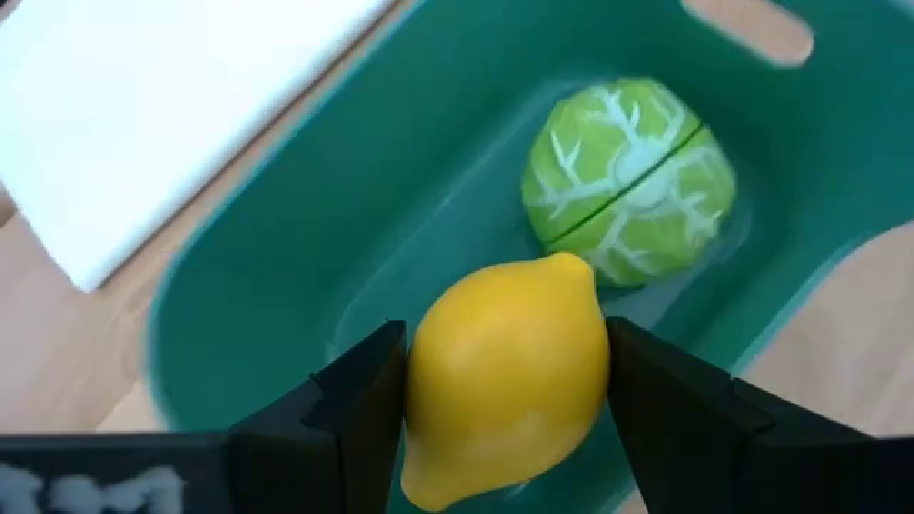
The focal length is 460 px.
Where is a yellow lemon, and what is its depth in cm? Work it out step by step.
Location: (509, 354)
Endpoints: (473, 273), (520, 482)
Apparent size = sqrt((520 - 473)^2 + (482 - 273)^2) = 214 px
True size: about 4.7 cm
Distance from the camera = focal length * true size / apparent size = 460 * 4.7 / 214 = 10.1 cm
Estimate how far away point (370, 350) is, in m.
0.086
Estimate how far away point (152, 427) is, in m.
0.172
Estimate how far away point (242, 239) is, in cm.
11.9
